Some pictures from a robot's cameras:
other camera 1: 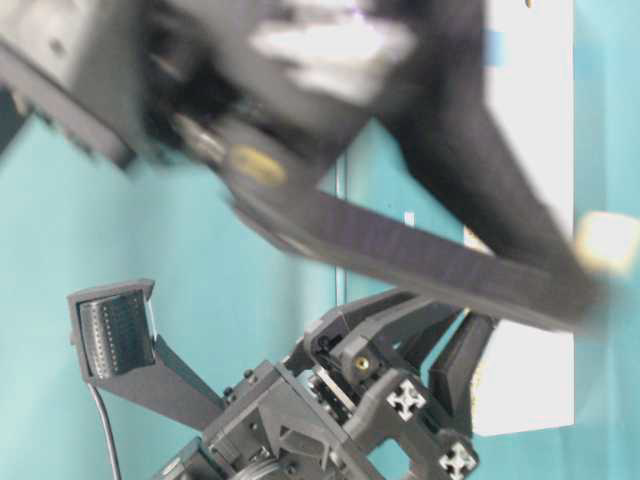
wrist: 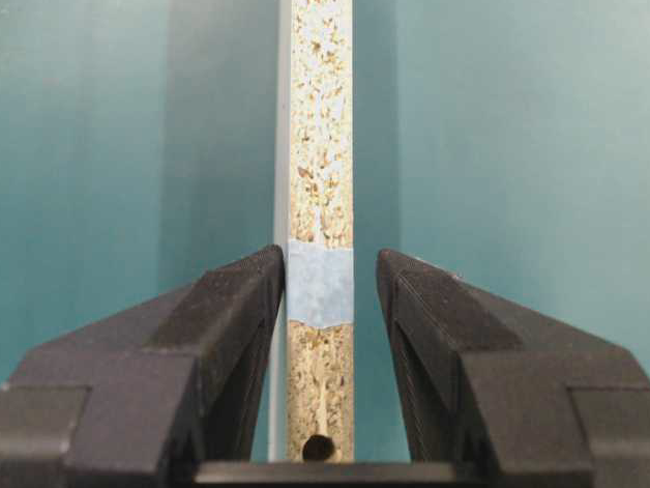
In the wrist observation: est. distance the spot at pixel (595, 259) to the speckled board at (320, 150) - 3.8 in
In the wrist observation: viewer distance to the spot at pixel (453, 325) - 3.6 in
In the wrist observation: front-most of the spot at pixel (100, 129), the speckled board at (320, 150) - The speckled board at (320, 150)
